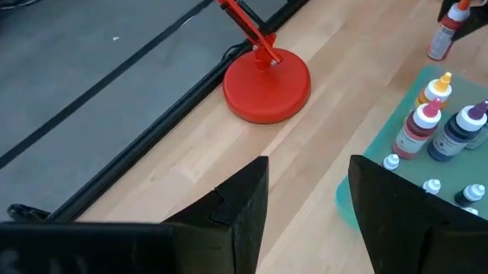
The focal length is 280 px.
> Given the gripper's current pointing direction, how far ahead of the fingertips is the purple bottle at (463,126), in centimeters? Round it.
21 cm
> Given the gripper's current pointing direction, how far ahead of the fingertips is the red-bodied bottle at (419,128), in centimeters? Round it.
22 cm
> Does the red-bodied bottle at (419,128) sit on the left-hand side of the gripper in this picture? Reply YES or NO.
NO
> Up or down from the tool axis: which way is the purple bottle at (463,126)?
down
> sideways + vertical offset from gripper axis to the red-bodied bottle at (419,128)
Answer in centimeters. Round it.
16 cm right, 7 cm down
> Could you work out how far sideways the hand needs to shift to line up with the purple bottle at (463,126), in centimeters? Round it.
21 cm right
